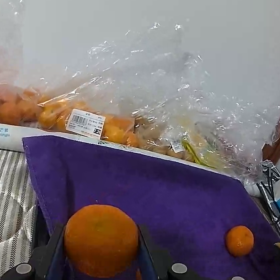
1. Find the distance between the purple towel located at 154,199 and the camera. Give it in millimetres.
approx. 253 millimetres
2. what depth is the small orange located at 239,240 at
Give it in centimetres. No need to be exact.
approx. 22 centimetres
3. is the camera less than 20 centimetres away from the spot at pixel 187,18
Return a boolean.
false
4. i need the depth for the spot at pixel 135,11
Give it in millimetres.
approx. 327 millimetres
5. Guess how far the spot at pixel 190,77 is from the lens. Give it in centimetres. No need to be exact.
approx. 39 centimetres
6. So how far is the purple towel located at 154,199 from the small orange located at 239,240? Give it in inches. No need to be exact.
approx. 5 inches
